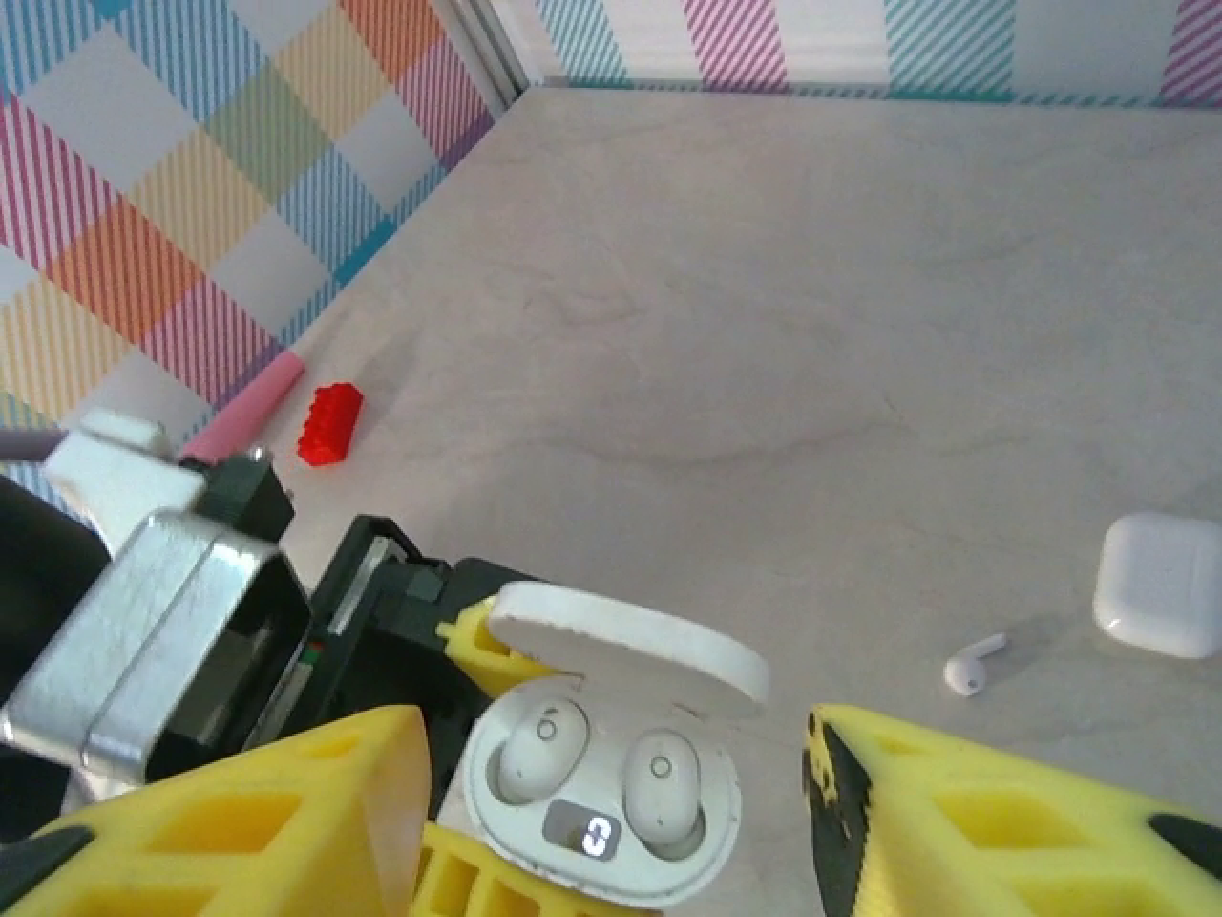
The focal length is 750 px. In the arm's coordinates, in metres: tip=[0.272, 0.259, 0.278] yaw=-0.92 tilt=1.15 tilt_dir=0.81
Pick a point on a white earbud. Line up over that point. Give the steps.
White earbud: pixel (965, 669)
Spot straight below the gripper: (741, 851)
Error right in the image ~ 0.068 m
Error up in the image ~ 0.094 m
Image right, in the arm's axes = (cos(yaw), sin(yaw)) = (cos(-0.92), sin(-0.92)) = (0.606, -0.796)
Image up, in the arm's axes = (-sin(yaw), cos(yaw)) = (0.796, 0.606)
Move = error right * image right + error up * image up = 0.068 * (0.606, -0.796) + 0.094 * (0.796, 0.606) = (0.116, 0.003) m
New position = tip + move = (0.272, 0.259) + (0.116, 0.003) = (0.388, 0.262) m
Distance to move = sqrt(0.116**2 + 0.003**2) = 0.116 m
Lined up before moving (within 0.02 m)? 0.116 >= 0.02, so no
